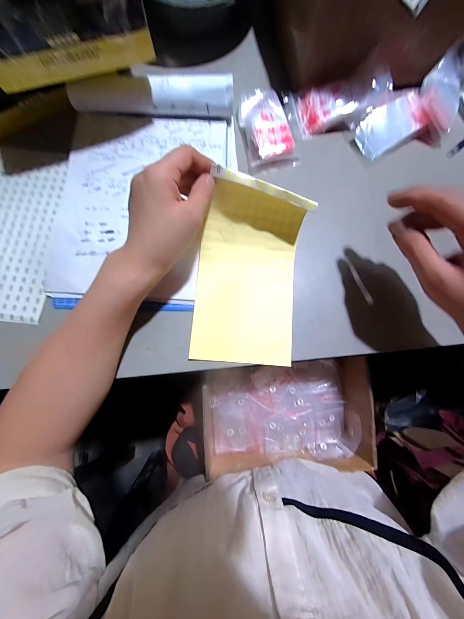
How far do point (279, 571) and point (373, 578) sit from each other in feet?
0.215

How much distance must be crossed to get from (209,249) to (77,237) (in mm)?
172

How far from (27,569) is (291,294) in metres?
0.329

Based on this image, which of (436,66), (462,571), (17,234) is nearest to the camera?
(462,571)

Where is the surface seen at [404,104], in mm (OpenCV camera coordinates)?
(249, -294, 332)

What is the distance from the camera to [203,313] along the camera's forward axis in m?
0.289

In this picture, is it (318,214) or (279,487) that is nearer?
(279,487)

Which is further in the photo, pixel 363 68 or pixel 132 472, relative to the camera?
pixel 132 472

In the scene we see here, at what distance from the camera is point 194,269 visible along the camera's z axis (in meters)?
0.294

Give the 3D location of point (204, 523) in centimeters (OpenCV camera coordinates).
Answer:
(-2.6, 19.9, 21.5)

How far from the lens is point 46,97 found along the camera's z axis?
1.035 ft

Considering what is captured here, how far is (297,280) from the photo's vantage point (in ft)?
1.010

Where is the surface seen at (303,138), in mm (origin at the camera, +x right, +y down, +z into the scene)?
(109, -258, 349)

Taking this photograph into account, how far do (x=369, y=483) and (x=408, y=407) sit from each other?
402 mm

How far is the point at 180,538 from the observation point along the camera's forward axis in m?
0.200

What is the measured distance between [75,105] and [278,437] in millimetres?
573

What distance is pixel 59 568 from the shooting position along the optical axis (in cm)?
17.5

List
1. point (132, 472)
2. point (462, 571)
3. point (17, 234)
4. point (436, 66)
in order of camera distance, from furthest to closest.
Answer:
point (132, 472) → point (436, 66) → point (17, 234) → point (462, 571)

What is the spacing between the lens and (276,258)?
0.997ft

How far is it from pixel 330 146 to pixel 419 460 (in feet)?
2.242

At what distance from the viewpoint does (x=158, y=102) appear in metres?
0.309

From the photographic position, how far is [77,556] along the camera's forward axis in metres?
0.190

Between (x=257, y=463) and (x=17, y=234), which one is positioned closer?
(x=17, y=234)
